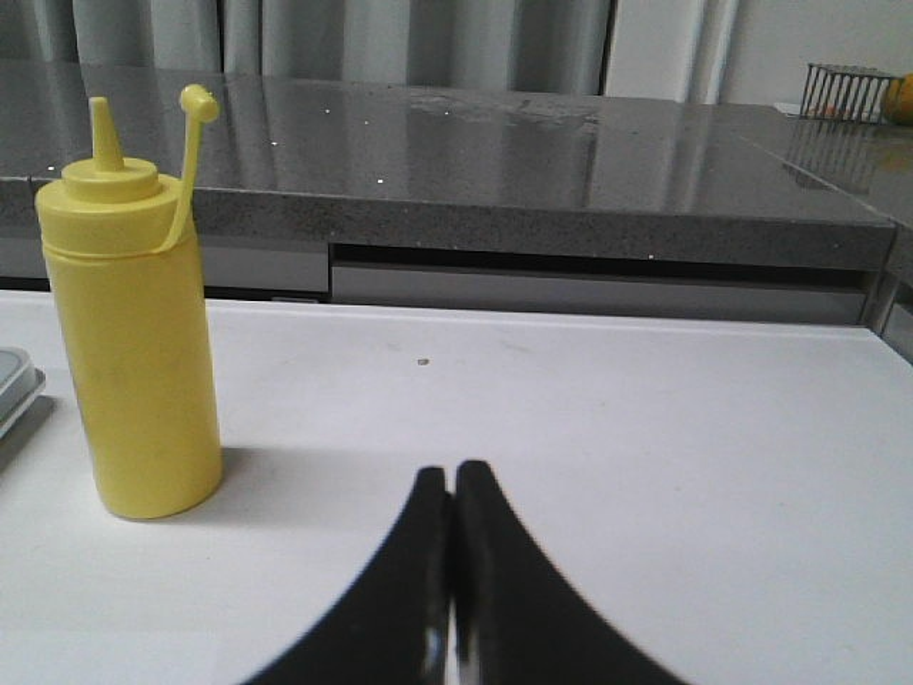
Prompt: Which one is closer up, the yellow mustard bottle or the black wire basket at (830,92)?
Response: yellow mustard bottle

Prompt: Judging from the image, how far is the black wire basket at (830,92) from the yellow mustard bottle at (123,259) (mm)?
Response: 1045

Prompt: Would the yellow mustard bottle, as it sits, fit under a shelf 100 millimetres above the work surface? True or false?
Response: False.

